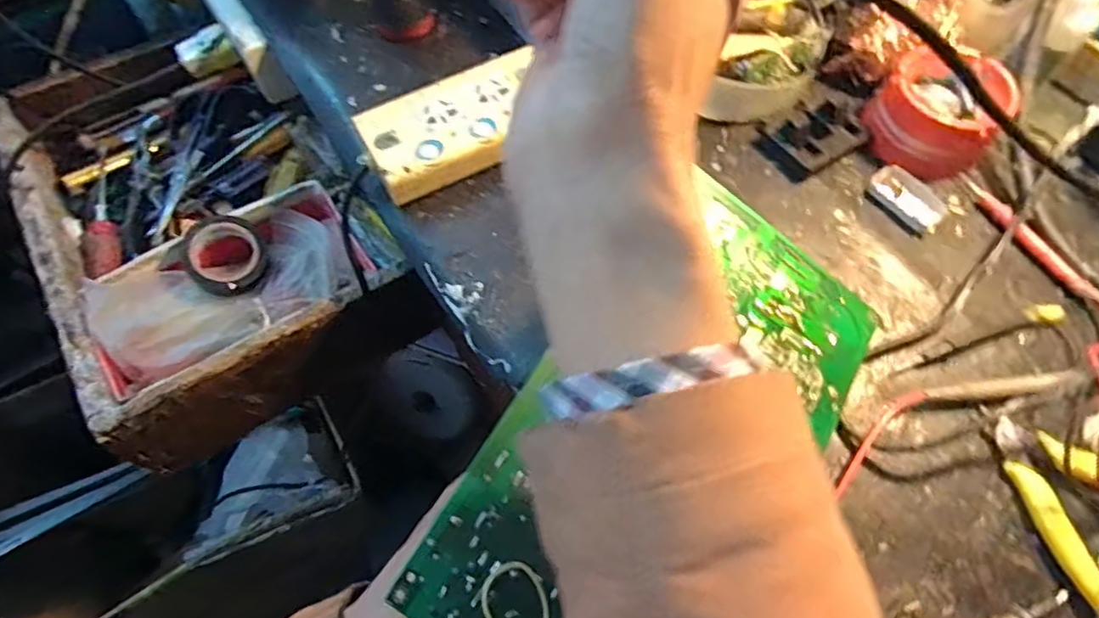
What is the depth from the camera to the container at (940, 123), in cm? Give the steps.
Edges: (982, 55), (897, 165)
Physical size parallel to the image plane: about 10.0 cm
Size in pixels = sqrt((982 - 897)^2 + (165 - 55)^2) = 139 px
Focal length: about 630 px
Depth = focal length * physical size / size in pixels = 630 * 10.0 / 139 = 45.3 cm
